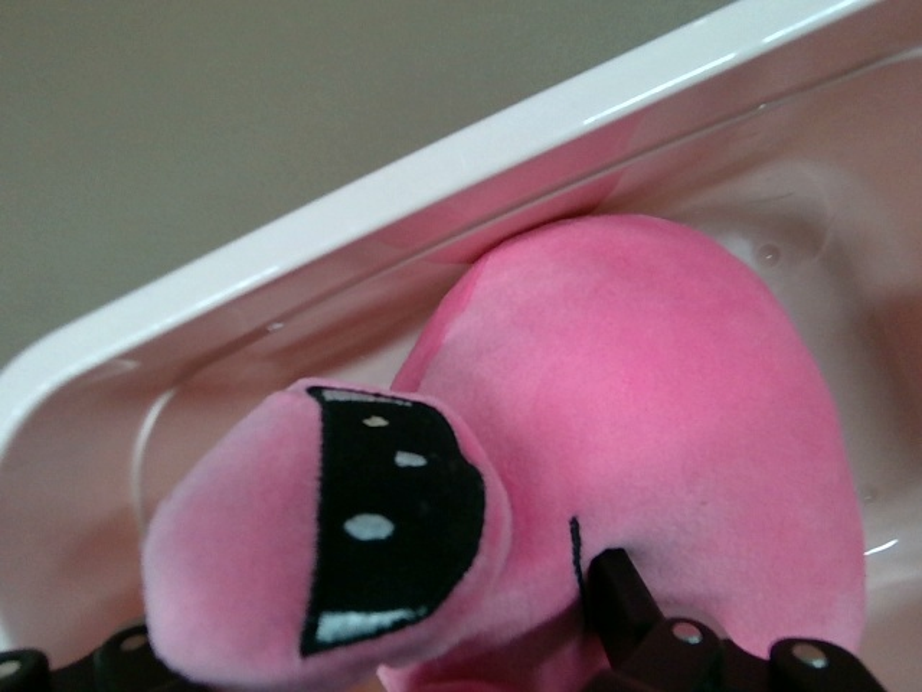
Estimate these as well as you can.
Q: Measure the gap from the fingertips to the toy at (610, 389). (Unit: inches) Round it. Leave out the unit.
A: 3
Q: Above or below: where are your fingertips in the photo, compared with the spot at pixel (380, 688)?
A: above
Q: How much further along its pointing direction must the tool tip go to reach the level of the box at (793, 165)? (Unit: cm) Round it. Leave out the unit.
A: 9
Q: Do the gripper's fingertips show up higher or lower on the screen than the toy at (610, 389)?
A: lower
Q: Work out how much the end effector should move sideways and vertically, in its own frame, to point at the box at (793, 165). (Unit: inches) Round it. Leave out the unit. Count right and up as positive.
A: +6, +5
